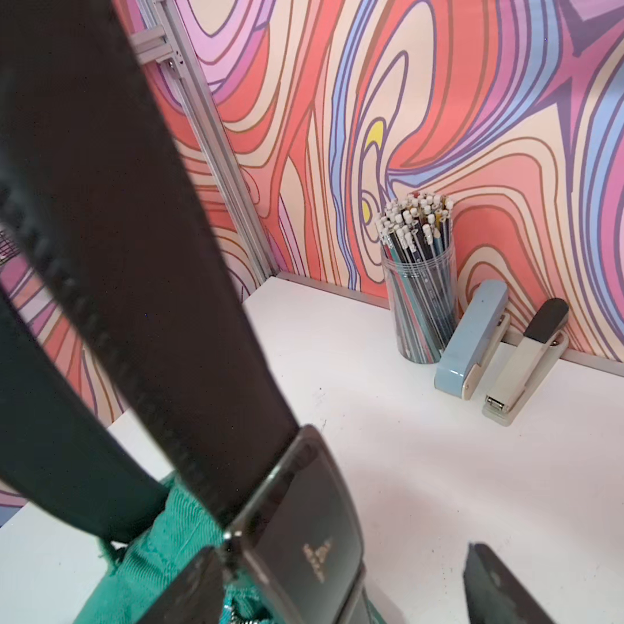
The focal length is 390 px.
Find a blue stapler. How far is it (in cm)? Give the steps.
Position in the image: (483, 325)
Opposite edges: (447, 393), (505, 284)
Apparent span = sqrt((505 - 447)**2 + (393 - 284)**2) = 123 px
Physical span ~ 15.4 cm
Distance = focal length * physical span / apparent span = 390 * 15.4 / 123 = 48.8 cm
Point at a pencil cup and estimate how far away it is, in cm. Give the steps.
Position in the image: (421, 282)
Opposite edges: (392, 312), (455, 301)
Apparent span = sqrt((455 - 392)**2 + (312 - 301)**2) = 64 px
Physical span ~ 7.7 cm
Distance = focal length * physical span / apparent span = 390 * 7.7 / 64 = 46.9 cm
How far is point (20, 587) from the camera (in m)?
0.442
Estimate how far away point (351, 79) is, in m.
0.463
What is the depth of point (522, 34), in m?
0.347
